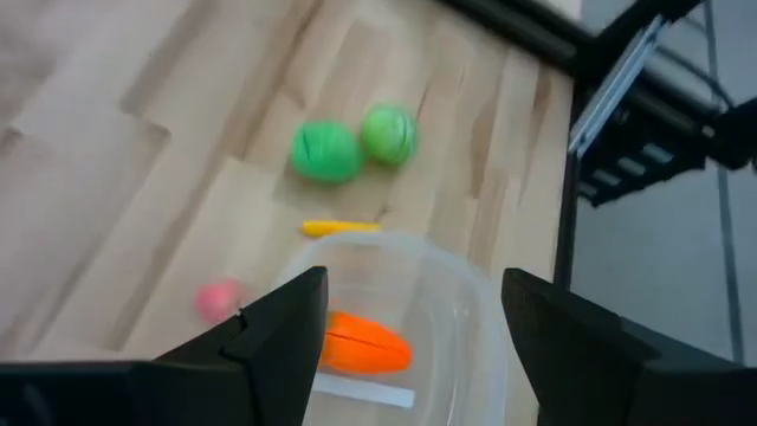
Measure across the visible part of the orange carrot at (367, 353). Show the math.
Real size ≈ 3.5 cm
Edge pixels: (364, 374), (373, 321)
Apparent size = √((373 - 364)² + (374 - 321)²) = 54 px
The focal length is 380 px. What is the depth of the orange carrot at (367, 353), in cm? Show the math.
Depth = focal length · real size / apparent size = 380 · 3.5 / 54 = 24.6 cm
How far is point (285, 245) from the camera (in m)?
0.297
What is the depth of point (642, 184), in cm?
58.6
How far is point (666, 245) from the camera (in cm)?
171.6
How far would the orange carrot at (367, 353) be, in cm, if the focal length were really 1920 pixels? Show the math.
Depth = focal length · real size / apparent size = 1920 · 3.5 / 54 = 124.4 cm
